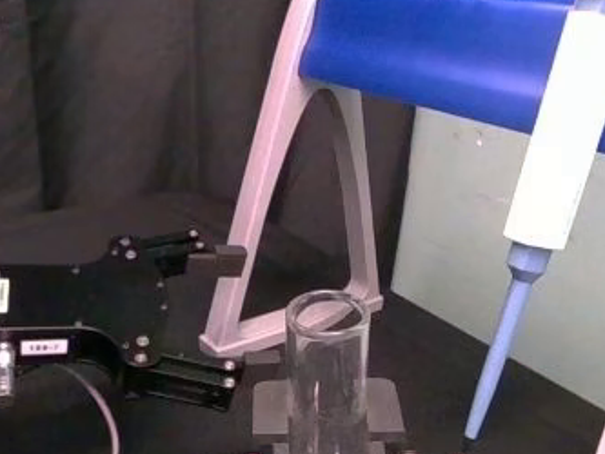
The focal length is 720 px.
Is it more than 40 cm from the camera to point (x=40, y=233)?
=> yes
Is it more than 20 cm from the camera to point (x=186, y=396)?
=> yes
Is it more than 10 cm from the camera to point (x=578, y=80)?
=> yes
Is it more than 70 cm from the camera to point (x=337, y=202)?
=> yes
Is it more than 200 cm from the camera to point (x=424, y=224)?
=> no
